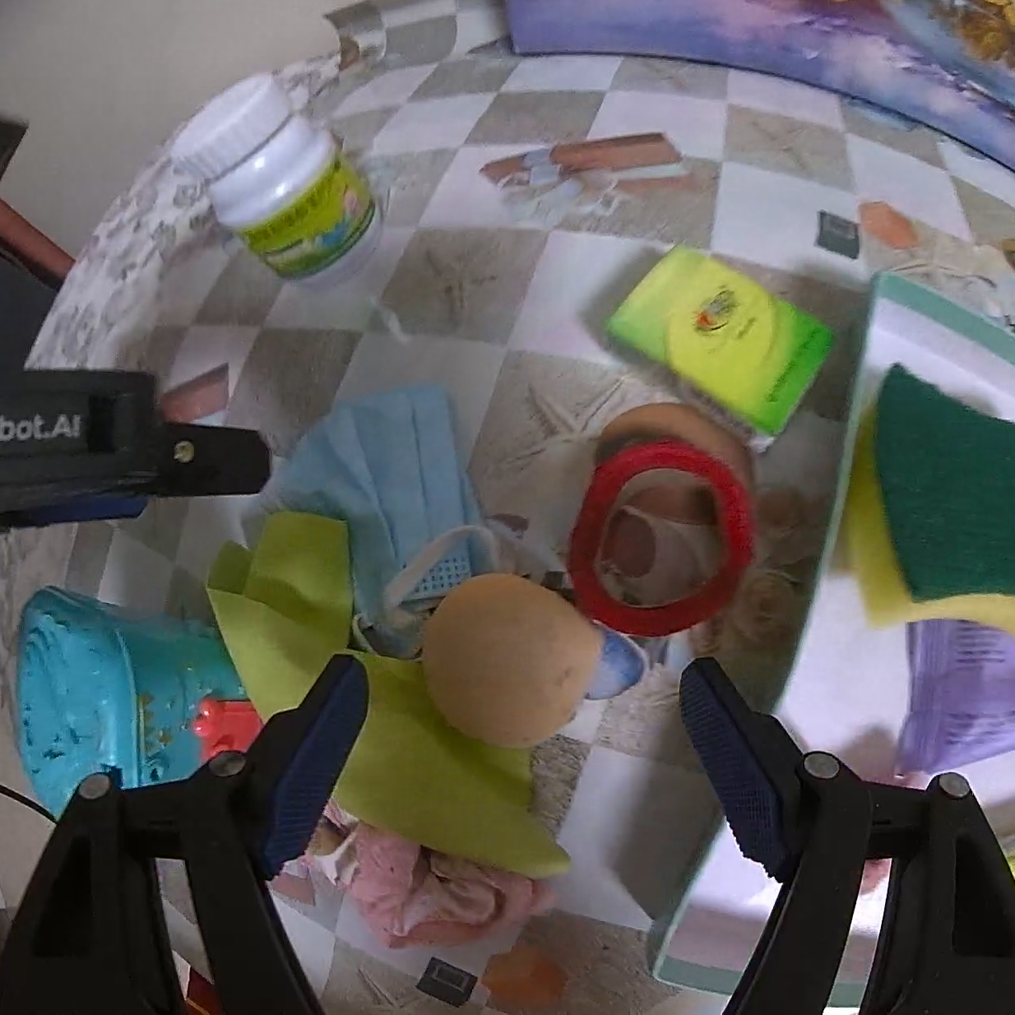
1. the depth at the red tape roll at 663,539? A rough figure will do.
About 6 inches
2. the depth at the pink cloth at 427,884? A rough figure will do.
About 5 inches
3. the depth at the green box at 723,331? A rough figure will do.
About 5 inches
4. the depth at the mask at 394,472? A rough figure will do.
About 6 inches
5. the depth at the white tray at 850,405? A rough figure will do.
About 5 inches
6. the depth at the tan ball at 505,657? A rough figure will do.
About 5 inches
